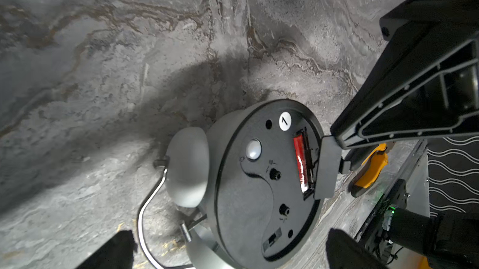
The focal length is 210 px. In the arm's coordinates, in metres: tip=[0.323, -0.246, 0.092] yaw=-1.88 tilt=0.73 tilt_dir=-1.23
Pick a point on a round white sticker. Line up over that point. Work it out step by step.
Round white sticker: pixel (285, 121)
Spot straight below the gripper: (195, 211)
Gap right in the image ≈ 0.066 m
Gap up in the image ≈ 0.052 m
Image right, in the arm's axes = (cos(yaw), sin(yaw)) = (cos(-1.88), sin(-1.88)) = (-0.304, -0.953)
Image up, in the arm's axes = (-sin(yaw), cos(yaw)) = (0.953, -0.304)
Move = gap right × image right + gap up × image up = 0.066 × (-0.304, -0.953) + 0.052 × (0.953, -0.304) = (0.029, -0.079) m
New position = tip + move = (0.323, -0.246) + (0.029, -0.079) = (0.352, -0.325) m
Length of the move = √(0.029² + (-0.079)²) = 0.084 m
Lined up to begin with (within 0.02 m)? 0.084 ≥ 0.02, so no
